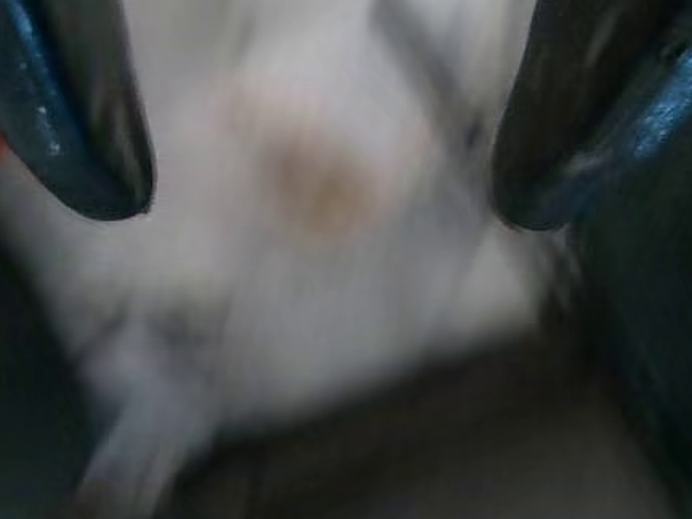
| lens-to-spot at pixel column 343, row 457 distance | 92.4 cm |
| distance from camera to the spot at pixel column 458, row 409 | 90.9 cm |
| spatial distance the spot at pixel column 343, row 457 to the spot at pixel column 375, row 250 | 30.2 cm |
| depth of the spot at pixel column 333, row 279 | 90.1 cm |
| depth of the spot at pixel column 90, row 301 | 85.8 cm |
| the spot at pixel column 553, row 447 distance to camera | 86.3 cm |
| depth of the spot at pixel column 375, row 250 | 89.8 cm |
